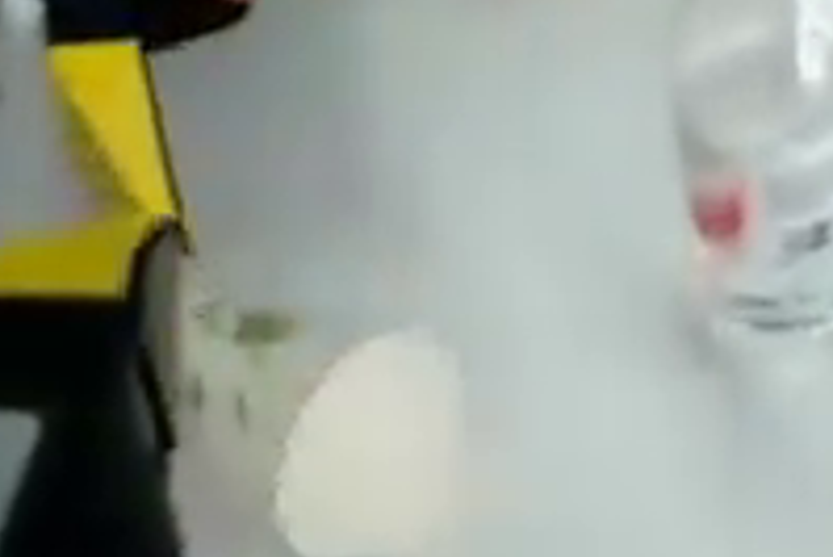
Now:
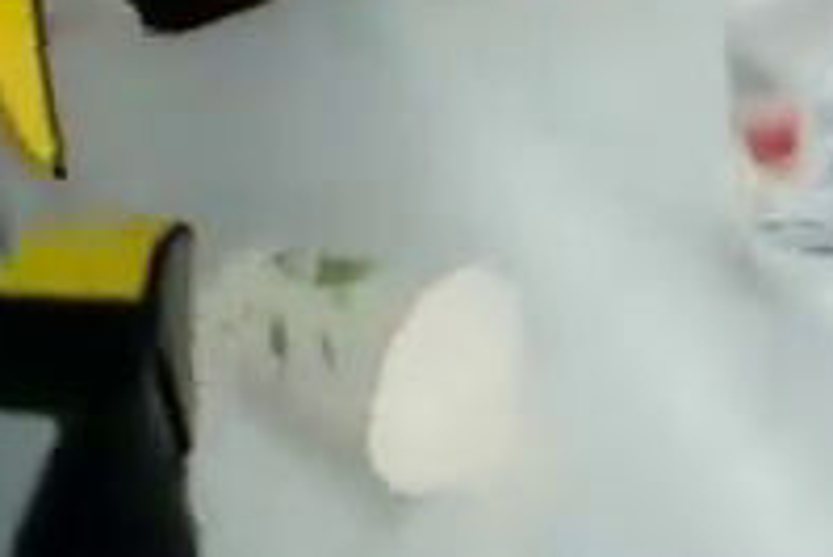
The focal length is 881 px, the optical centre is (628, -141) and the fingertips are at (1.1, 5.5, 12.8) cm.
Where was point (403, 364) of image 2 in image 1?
[318, 432]
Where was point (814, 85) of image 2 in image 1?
[765, 160]
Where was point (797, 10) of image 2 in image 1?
[750, 72]
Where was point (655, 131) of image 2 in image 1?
[618, 184]
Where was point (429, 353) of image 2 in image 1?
[347, 421]
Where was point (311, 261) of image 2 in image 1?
[232, 316]
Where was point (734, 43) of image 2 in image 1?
[681, 108]
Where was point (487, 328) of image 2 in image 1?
[415, 396]
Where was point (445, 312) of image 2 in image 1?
[366, 378]
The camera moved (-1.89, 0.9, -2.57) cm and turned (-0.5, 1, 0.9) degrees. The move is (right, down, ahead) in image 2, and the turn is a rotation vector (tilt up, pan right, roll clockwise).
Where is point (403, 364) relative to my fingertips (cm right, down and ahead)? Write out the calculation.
Same point in image 1: (318, 432)
Lens distortion: too large to triangulate
Depth ≈ 19.8 cm
Right of the camera ≈ -5.9 cm
Down from the camera ≈ 13.3 cm
Offset = (right, down, depth) - fingertips = (-5.9, 13.3, 19.8) - (1.1, 5.5, 12.8) = (-7.0, 7.8, 7.0) cm
If I closed now, would that point be between the fingertips? no
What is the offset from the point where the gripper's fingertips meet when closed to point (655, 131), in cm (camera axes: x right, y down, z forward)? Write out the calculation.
Same point in image 1: (618, 184)
Lens distortion: small
With the camera's turn undone = (618, 184) rotated by (0.5, -1, -0.9) degrees = (608, 176)
Parallax in x = 608 - 655 = -47 px
Pixels from centre = 608 - 628 = -20 px
Depth = (focal length × move right - pixels from centre × move ahead) / parallax = (881 × (-1.89) - (-20) × (-2.57)) / (-47) = (-1665.09 - 51.4) / (-47) = -1716.49 / (-47) = 36.5 cm
Right of the camera ≈ 1.1 cm
Down from the camera ≈ 11.7 cm
Offset = (right, down, depth) - fingertips = (1.1, 11.7, 36.5) - (1.1, 5.5, 12.8) = (0.0, 6.2, 23.7) cm
If I closed now, would that point be between the fingertips? no
